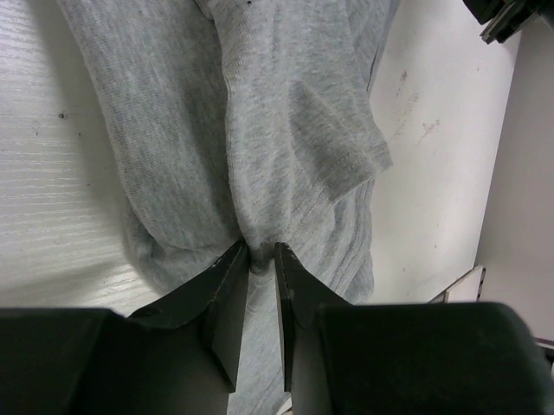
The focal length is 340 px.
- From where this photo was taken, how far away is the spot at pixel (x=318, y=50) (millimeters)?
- 175 mm
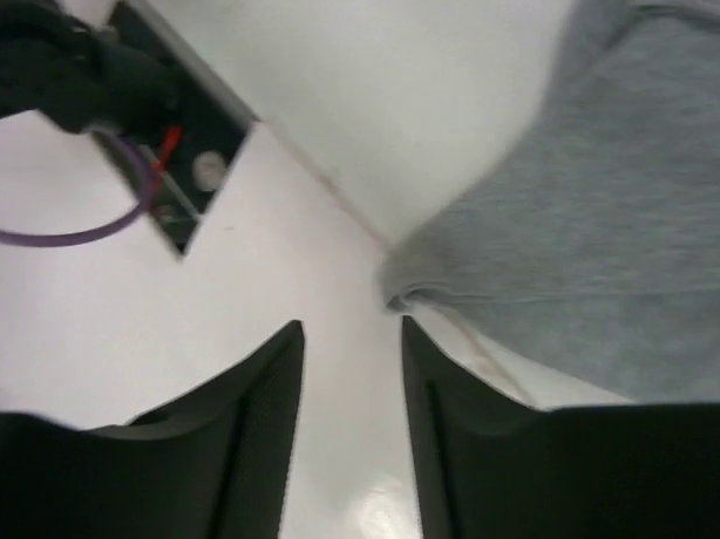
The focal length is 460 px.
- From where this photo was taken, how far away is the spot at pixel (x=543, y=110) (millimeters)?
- 219 mm
